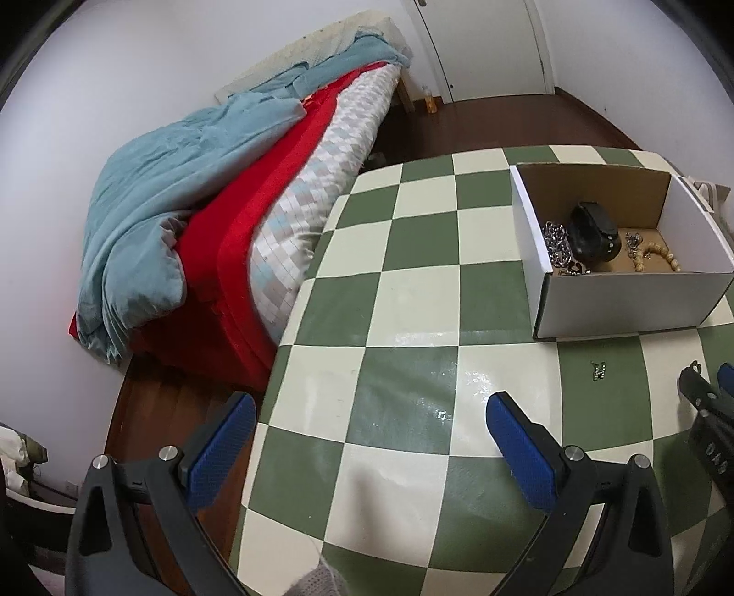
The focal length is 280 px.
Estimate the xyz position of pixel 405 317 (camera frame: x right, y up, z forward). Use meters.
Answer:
(0.029, -0.005, 0.226)

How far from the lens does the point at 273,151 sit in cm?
53.8

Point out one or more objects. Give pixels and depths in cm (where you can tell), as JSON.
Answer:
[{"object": "bed", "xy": [275, 192], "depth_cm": 39.6}, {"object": "beige bead string", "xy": [656, 257]}, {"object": "white cardboard box", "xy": [619, 298]}, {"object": "black pouch", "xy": [593, 231], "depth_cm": 14.9}, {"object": "green-and-cream checked table", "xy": [413, 320], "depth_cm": 22.1}]

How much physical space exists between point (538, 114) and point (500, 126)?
345 mm

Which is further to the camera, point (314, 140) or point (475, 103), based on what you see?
point (475, 103)

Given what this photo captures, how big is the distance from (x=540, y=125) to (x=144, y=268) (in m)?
1.767

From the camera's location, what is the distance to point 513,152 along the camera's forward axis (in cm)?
30.1

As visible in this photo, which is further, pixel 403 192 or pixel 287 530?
pixel 403 192

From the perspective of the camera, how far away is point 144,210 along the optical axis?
1.252ft

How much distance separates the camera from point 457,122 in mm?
1373

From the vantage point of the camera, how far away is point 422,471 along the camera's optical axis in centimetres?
15.5

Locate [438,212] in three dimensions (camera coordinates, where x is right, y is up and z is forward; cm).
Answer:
(7.4, 10.6, 28.2)

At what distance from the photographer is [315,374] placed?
0.743 feet

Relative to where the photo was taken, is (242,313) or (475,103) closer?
(242,313)

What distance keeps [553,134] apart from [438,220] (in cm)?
139.7

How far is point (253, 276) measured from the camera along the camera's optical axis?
336mm

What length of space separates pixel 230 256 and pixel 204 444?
0.311 m

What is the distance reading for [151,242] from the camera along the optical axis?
0.337 metres
